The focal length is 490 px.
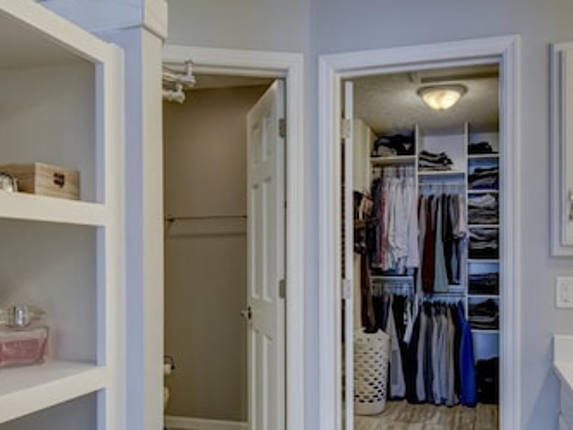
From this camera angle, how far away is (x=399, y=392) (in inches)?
158

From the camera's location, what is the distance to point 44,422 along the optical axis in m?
1.01

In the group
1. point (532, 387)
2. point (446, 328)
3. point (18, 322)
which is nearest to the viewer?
point (18, 322)

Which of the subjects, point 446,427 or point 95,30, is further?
point 446,427

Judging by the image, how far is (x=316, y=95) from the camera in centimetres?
218

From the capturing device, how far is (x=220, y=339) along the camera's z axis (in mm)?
3467

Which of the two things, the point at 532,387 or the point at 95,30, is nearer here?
the point at 95,30

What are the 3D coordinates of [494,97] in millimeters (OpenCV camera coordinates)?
(1501, -838, 3394)

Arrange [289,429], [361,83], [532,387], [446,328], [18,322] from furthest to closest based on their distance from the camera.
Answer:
[446,328] > [361,83] > [289,429] > [532,387] > [18,322]

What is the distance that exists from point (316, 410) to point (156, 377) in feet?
4.18

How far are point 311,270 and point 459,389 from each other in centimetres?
246

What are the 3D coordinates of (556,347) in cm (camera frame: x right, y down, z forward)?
(104, 51, 172)

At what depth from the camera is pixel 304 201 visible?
2.16 meters

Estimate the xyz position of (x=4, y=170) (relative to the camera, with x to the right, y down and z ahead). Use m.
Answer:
(-0.46, -0.07, 0.92)

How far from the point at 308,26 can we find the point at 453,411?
303 centimetres

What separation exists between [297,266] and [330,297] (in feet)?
0.64

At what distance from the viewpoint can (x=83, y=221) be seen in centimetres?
91

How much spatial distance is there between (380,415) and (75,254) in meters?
3.22

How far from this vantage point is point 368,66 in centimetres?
211

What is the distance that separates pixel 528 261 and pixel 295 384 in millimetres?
1112

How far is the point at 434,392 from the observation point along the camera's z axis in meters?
3.86

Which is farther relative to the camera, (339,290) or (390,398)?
(390,398)

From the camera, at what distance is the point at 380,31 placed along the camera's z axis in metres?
2.11
